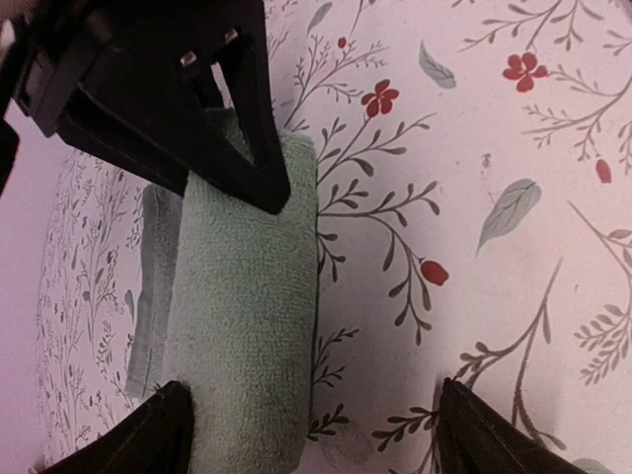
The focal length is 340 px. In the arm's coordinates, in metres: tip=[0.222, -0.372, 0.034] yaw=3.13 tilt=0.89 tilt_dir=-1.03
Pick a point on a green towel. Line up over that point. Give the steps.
Green towel: pixel (242, 318)
Where the gripper would land: (355, 388)
Gap right in the picture ≈ -0.017 m
Gap up in the picture ≈ 0.027 m
Picture right, in the arm's axes = (cos(yaw), sin(yaw)) = (cos(3.13), sin(3.13)) = (-1.000, 0.012)
Picture up, in the arm's axes = (-sin(yaw), cos(yaw)) = (-0.012, -1.000)
Move = gap right × picture right + gap up × picture up = -0.017 × (-1.000, 0.012) + 0.027 × (-0.012, -1.000) = (0.017, -0.027) m
Target = tip + move = (0.222, -0.372) + (0.017, -0.027) = (0.239, -0.399) m
Distance to move = √(0.017² + (-0.027)²) = 0.032 m
Lined up before the move (within 0.02 m)? 0.032 ≥ 0.02, so no
